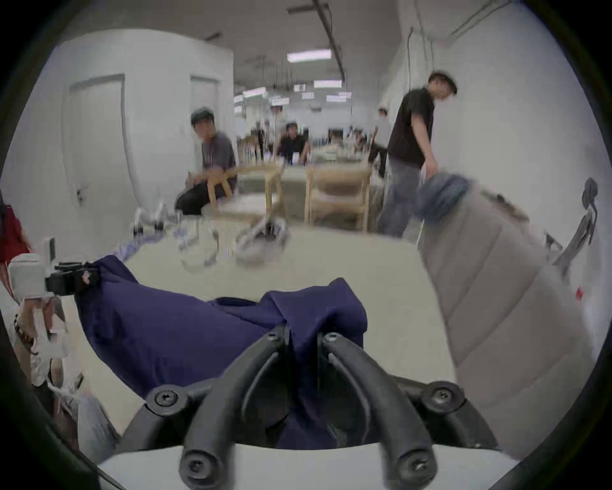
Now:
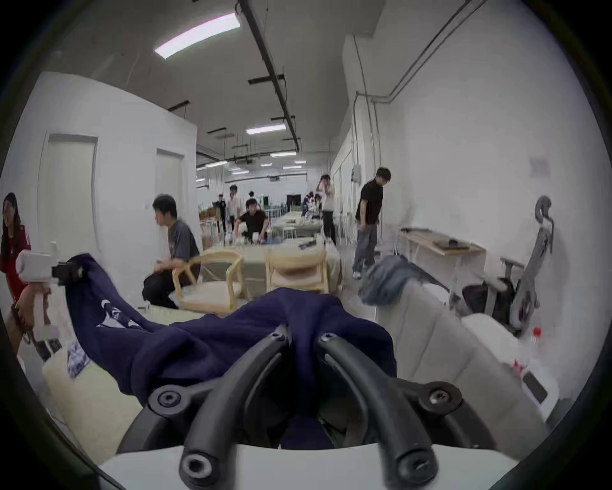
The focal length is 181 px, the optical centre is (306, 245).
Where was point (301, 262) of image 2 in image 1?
[344, 176]
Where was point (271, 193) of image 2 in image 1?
[312, 126]
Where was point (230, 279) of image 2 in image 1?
[269, 188]
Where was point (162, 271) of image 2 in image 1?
[195, 185]
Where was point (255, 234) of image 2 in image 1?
[296, 155]
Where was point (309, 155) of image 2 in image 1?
[356, 89]
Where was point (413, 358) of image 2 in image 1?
[465, 278]
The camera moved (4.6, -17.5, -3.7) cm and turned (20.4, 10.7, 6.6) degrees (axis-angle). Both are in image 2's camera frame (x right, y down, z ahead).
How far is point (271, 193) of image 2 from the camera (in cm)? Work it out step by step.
Match in image 1: (312, 126)
Lens distortion: too large to triangulate
Depth ≈ 691.1 cm
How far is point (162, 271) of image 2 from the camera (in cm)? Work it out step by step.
Match in image 1: (195, 185)
Lens distortion: too large to triangulate
Depth ≈ 130.4 cm
